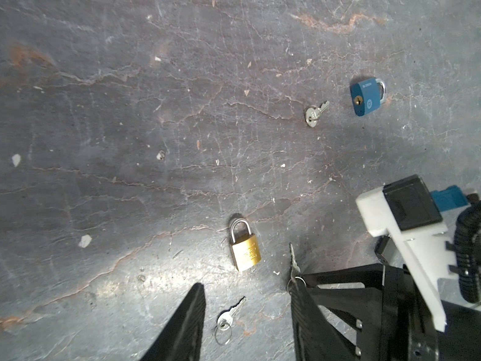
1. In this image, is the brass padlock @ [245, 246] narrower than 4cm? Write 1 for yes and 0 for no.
1
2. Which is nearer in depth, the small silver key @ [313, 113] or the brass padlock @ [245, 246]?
the brass padlock
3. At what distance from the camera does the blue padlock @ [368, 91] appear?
25.2cm
